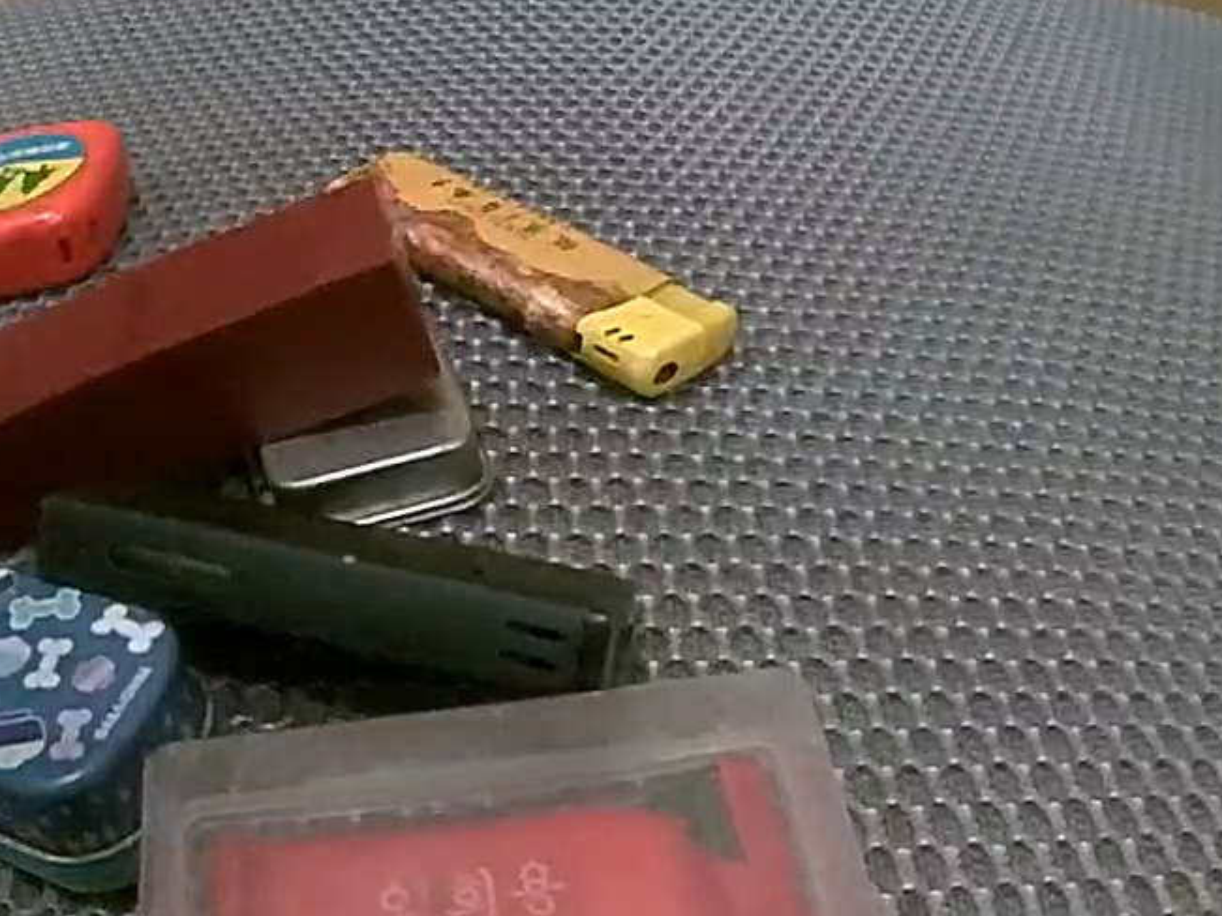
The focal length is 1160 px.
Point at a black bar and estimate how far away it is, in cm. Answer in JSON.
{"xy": [351, 590], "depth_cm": 13.6}
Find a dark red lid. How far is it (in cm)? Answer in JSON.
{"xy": [183, 355], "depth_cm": 14.7}
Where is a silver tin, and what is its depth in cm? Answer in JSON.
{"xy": [370, 468], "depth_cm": 16.2}
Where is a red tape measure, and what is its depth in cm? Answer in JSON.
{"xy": [14, 205], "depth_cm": 19.4}
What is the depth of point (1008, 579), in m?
0.168
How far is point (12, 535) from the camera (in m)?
0.158
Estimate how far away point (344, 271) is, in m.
0.148
